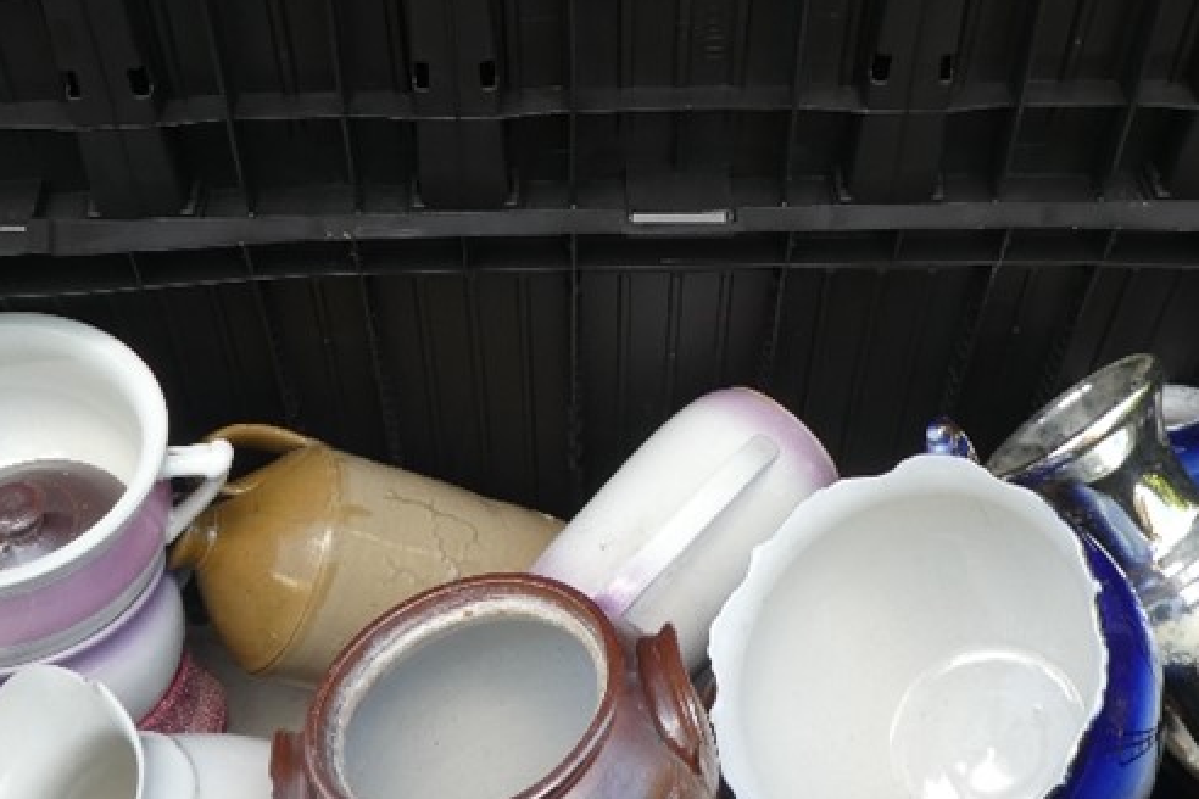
Query: Give me the depth of the brown stoneware pot at (500, 727). Use feet.
Result: 3.7 feet
Query: Now find how far the brown stoneware pot at (500, 727) is from the tan stoneware jug at (337, 549). Use feet.
Result: 0.6 feet
Query: I'd like to know the distance between the point at (919, 191) and the white ceramic bowl at (907, 656). Use feet.
Result: 0.9 feet
Query: Please give distance of the point at (266, 259) from the point at (824, 398). Use feet.
Result: 1.3 feet
Query: I want to know how far the white ceramic bowl at (907, 656) is from the camera. Use feet.
Result: 4.0 feet
Query: distance from camera to the tan stoneware jug at (337, 549) in feet?
Result: 4.1 feet
